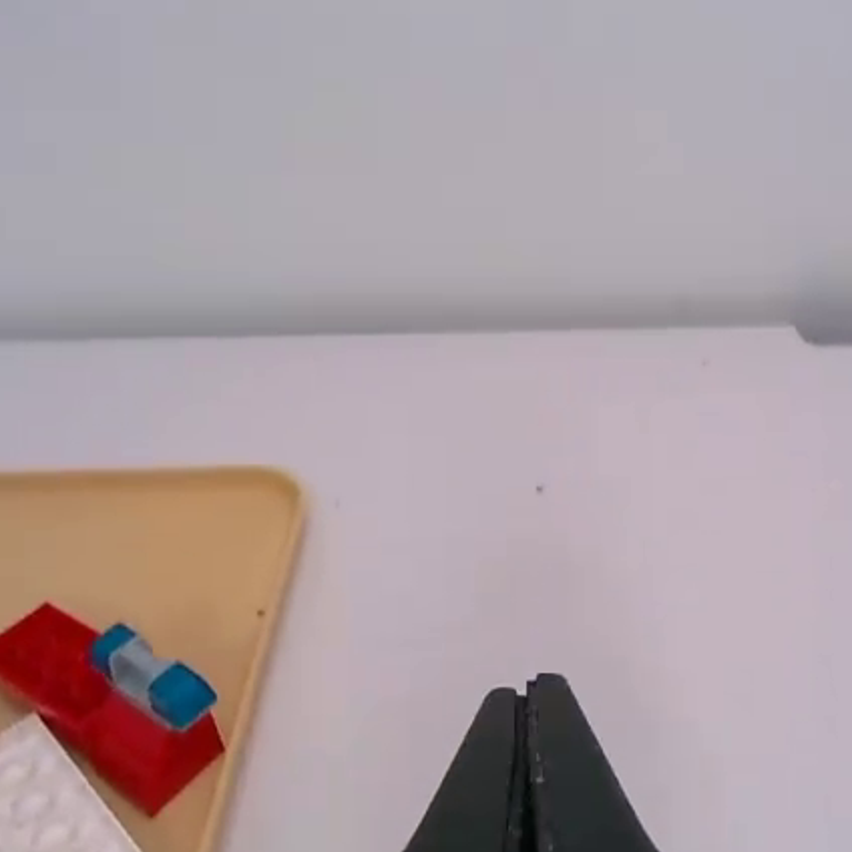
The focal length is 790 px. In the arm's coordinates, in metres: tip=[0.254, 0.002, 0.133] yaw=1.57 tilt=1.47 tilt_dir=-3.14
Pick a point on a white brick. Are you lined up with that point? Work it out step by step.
White brick: pixel (57, 818)
Going straight down, the gripper lands: below the image
Offset right in the image ≈ -0.150 m
Offset up in the image ≈ 0.083 m
Image right, in the arm's axes = (cos(yaw), sin(yaw)) = (cos(1.57), sin(1.57)) = (0.001, 1.000)
Image up, in the arm's axes = (-sin(yaw), cos(yaw)) = (-1.000, 0.001)
Move = offset right * image right + offset up * image up = -0.150 * (0.001, 1.000) + 0.083 * (-1.000, 0.001) = (-0.083, -0.150) m
Goal = tip + move = (0.254, 0.002) + (-0.083, -0.150) = (0.171, -0.148) m
Length of the move = sqrt((-0.083)^2 + (-0.150)^2) = 0.171 m
Lined up (within 0.02 m)? 0.171 >= 0.02, so no
